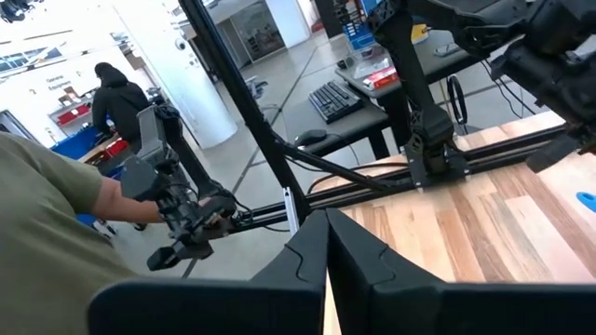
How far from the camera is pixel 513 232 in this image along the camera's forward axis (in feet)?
1.755

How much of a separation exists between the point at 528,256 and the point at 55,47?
626.6cm

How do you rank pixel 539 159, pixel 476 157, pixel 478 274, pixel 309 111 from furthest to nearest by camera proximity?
pixel 309 111, pixel 476 157, pixel 478 274, pixel 539 159

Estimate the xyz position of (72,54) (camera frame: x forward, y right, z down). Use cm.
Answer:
(479.3, -362.9, -183.5)

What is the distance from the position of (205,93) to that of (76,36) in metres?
2.427

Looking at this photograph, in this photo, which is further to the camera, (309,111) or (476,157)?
(309,111)

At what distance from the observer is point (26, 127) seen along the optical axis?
14.738 feet

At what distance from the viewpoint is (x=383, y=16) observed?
0.571 m

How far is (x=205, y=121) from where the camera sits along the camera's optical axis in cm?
445.5

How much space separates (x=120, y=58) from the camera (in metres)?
5.092

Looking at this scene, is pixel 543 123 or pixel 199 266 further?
pixel 199 266

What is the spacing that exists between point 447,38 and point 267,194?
78.44 inches

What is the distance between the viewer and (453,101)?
142.2 centimetres

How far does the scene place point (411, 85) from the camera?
0.633 metres

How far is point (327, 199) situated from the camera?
84.2cm

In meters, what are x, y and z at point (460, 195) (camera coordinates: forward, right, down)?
(0.659, 0.357, 0.060)

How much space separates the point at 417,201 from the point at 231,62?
1.728ft
